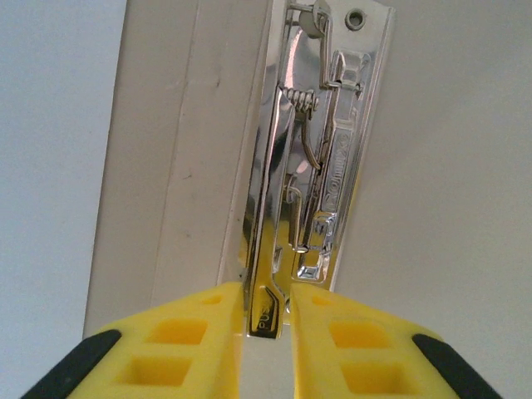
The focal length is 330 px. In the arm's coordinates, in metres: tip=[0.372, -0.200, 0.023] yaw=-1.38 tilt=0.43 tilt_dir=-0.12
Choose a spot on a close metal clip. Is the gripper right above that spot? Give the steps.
Close metal clip: at (327, 47)
Spot straight below the gripper: (268, 299)
Error right in the picture ≈ 0.015 m
Error up in the picture ≈ 0.071 m
Picture right, in the arm's axes = (cos(yaw), sin(yaw)) = (cos(-1.38), sin(-1.38)) = (0.190, -0.982)
Picture up, in the arm's axes = (-sin(yaw), cos(yaw)) = (0.982, 0.190)
Move = error right · picture right + error up · picture up = 0.015 · (0.190, -0.982) + 0.071 · (0.982, 0.190) = (0.073, -0.001) m
Target = tip + move = (0.372, -0.200) + (0.073, -0.001) = (0.445, -0.201) m
Length of the move = √(0.073² + (-0.001)²) = 0.073 m
Lined up (within 0.02 m)? 0.073 ≥ 0.02, so no
